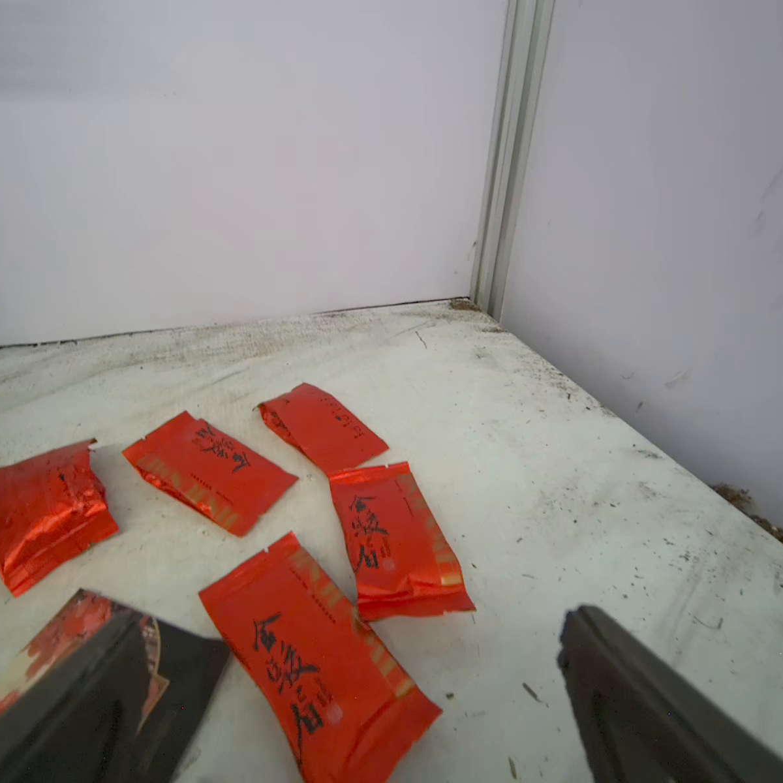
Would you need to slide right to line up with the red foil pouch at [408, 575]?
Yes.

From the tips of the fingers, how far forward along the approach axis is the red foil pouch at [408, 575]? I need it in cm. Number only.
9.1

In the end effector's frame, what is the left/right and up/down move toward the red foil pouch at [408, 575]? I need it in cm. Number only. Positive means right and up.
(2.7, -8.7)

